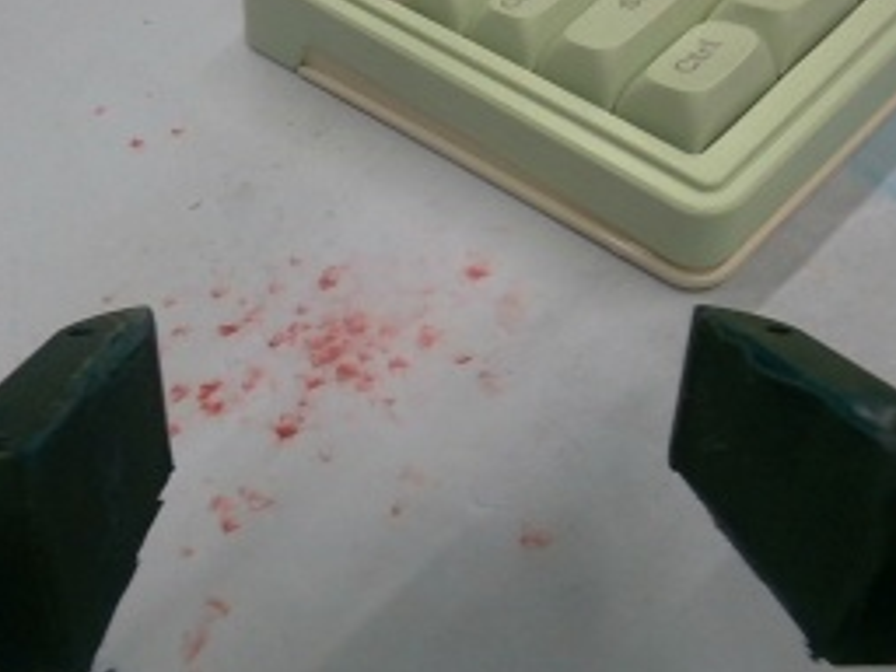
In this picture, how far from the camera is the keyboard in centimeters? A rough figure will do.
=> 13 centimeters.
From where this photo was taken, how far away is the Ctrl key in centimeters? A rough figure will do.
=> 13 centimeters.
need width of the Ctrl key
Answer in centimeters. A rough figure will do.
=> 2 centimeters.
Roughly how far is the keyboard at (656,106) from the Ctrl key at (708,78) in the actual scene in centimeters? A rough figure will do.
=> 1 centimeter.
